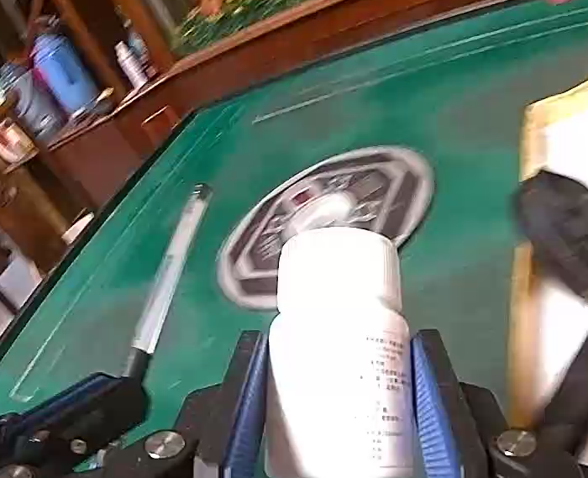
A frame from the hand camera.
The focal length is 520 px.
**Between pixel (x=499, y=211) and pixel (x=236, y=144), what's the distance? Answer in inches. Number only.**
16

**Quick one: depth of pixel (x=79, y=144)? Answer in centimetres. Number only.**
178

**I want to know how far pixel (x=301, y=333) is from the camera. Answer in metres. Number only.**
0.11

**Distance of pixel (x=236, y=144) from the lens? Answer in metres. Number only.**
0.66

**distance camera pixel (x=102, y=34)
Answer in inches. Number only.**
66

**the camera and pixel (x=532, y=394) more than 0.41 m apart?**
no

